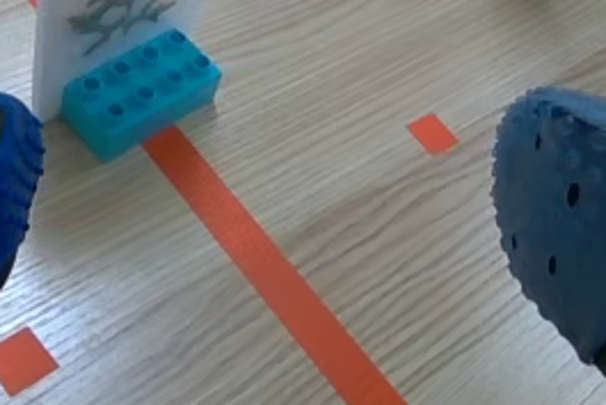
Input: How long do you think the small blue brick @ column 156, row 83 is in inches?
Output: Approximately 3 in
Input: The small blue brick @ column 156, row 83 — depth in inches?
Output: Approximately 15 in
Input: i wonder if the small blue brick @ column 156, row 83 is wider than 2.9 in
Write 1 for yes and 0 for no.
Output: 0
